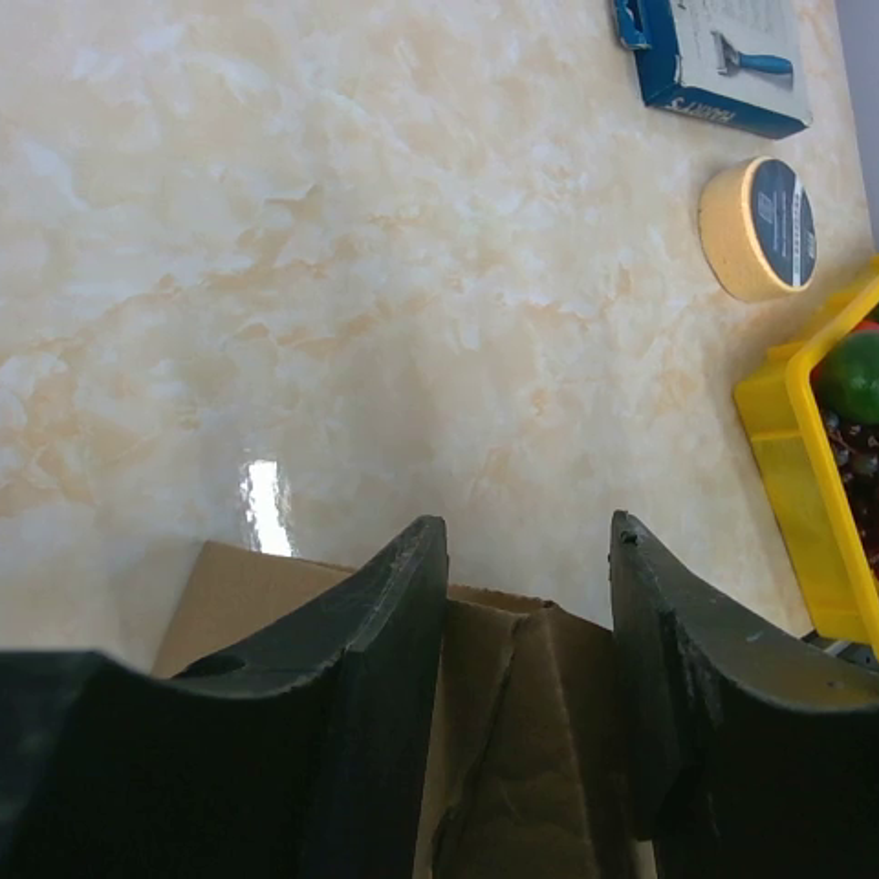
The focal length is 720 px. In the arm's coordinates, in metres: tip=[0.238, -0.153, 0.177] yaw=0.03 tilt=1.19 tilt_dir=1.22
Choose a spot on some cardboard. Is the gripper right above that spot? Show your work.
Cardboard: pixel (524, 768)
Where the gripper would land: (234, 547)
Error right in the image ≈ -0.014 m (measured in the arm's xy plane; from this camera angle, the point appears right of the landing spot)
Error up in the image ≈ -0.041 m
Image right, in the arm's axes = (cos(yaw), sin(yaw)) = (cos(0.03), sin(0.03)) = (1.000, 0.030)
Image up, in the arm's axes = (-sin(yaw), cos(yaw)) = (-0.030, 1.000)
Move = error right × image right + error up × image up = -0.014 × (1.000, 0.030) + (-0.041) × (-0.030, 1.000) = (-0.013, -0.041) m
Target = tip + move = (0.238, -0.153) + (-0.013, -0.041) = (0.225, -0.194) m
Distance to move = √((-0.013)² + (-0.041)²) = 0.043 m
Lined up (within 0.02 m)? 0.043 ≥ 0.02, so no
